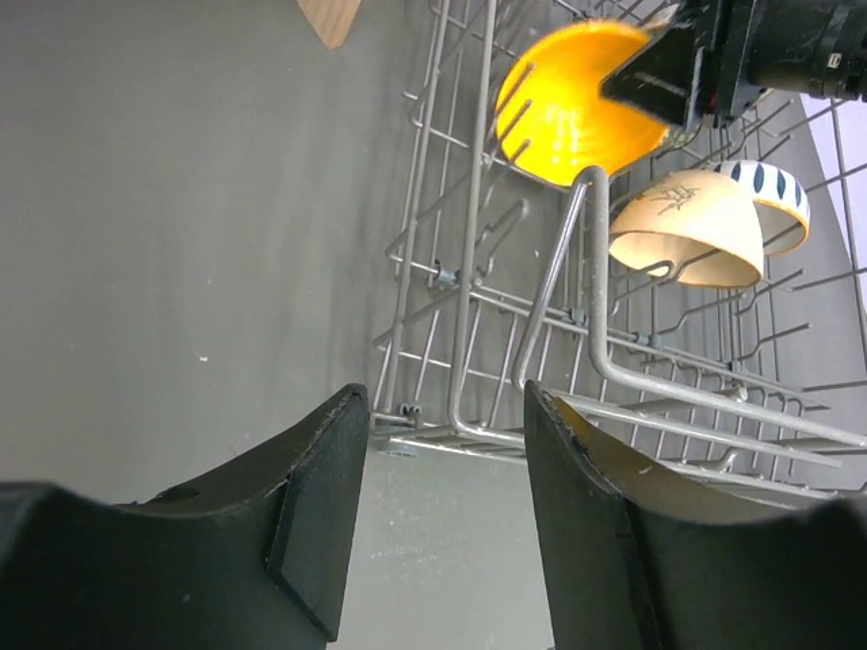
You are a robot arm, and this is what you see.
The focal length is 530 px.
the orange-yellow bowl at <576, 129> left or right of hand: right
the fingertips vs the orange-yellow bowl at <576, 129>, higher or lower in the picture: lower
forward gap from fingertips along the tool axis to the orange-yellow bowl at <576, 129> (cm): 29.2
